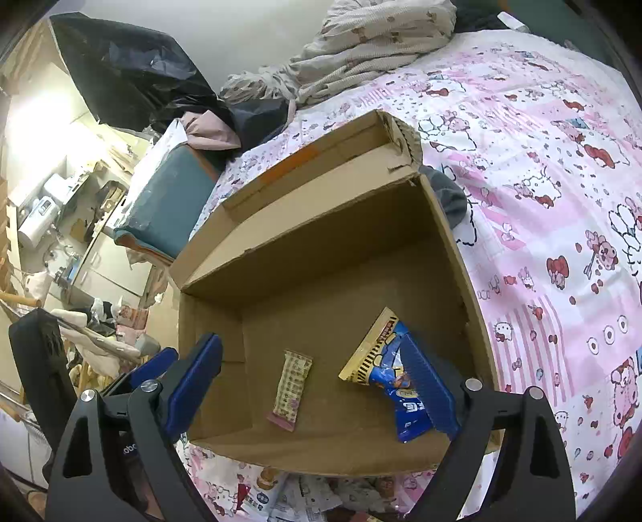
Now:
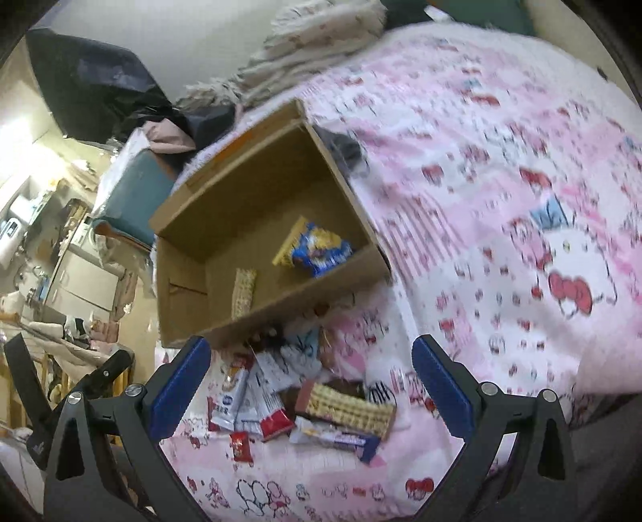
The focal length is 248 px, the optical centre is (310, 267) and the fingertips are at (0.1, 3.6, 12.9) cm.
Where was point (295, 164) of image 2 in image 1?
[386, 221]
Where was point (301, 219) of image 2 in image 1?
[385, 314]
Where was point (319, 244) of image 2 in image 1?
[410, 371]
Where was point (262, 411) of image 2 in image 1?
out of view
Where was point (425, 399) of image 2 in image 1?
out of view
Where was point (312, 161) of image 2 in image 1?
[414, 223]
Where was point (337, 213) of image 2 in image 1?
[434, 309]
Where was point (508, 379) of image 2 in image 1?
out of view
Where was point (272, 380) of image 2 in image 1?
[319, 499]
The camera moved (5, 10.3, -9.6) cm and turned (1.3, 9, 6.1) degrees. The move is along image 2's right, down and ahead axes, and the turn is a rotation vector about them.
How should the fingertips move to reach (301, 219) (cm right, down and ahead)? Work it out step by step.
In image 1: (385, 314)
Lens distortion: small
With the camera's turn undone = (385, 314) rotated by (-1.3, -9, -6.1) degrees = (349, 312)
Parallax in y = 312 - 219 = 93 px
Pixels from centre = 312 - 267 = 45 px
Depth = (focal length * move down - pixels from centre * move ahead) / parallax = (248 * 10.3 - 45 * (-9.6)) / 93 = (2554.4 - (-432)) / 93 = 2986.4 / 93 = 32.1 cm
Right of the camera = (x - centre x) * depth / focal length = (301 - 310) * 32.1 / 248 = -1.2 cm
Down from the camera = (y - centre y) * depth / focal length = (219 - 267) * 32.1 / 248 = -6.2 cm
Offset = (right, down, depth) - fingertips = (-1.2, -6.2, 32.1) - (0.1, 3.6, 12.9) = (-1.3, -9.8, 19.2) cm
If I closed now, would that point be between the fingertips? no
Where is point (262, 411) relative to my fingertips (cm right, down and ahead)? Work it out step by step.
In image 1: out of view, so can't triangulate
Depth: about 23.7 cm
Right of the camera: about -5.3 cm
Down from the camera: about 15.9 cm
Offset = (right, down, depth) - fingertips = (-5.3, 15.9, 23.7) - (0.1, 3.6, 12.9) = (-5.4, 12.3, 10.8) cm
If I closed now, would that point be between the fingertips? no
